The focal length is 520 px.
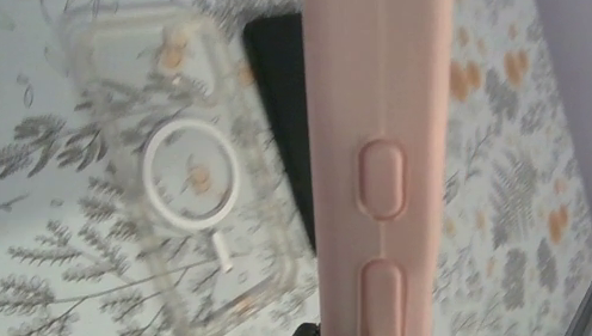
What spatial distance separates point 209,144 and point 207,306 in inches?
3.18

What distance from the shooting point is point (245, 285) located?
27.3cm

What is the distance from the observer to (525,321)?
1.642 feet

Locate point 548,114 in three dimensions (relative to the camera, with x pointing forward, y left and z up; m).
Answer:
(0.642, -0.328, 0.070)

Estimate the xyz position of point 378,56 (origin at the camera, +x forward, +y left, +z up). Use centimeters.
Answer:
(4.3, -0.7, 0.9)

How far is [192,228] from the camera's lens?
0.26 metres

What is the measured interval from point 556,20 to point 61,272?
726 millimetres

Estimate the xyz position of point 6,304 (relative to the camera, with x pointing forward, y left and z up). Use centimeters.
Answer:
(19.8, 10.5, -5.0)

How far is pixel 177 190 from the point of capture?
25.4 centimetres

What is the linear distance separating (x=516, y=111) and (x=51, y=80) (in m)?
0.49

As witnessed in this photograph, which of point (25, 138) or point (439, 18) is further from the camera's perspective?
point (25, 138)

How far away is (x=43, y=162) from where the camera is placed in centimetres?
21.4

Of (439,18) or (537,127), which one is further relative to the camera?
(537,127)

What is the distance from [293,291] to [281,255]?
22 mm

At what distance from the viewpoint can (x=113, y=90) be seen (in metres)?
0.24

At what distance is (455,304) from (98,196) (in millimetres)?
301

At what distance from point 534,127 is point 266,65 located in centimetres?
42.8

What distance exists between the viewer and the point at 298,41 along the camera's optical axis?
31.7cm

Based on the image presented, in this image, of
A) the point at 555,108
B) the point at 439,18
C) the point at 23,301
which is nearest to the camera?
the point at 439,18

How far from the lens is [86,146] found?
227 mm

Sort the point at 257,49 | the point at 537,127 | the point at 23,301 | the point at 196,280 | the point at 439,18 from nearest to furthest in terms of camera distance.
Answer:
1. the point at 439,18
2. the point at 23,301
3. the point at 196,280
4. the point at 257,49
5. the point at 537,127

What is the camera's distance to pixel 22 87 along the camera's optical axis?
0.21 metres

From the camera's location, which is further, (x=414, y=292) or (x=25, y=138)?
(x=25, y=138)
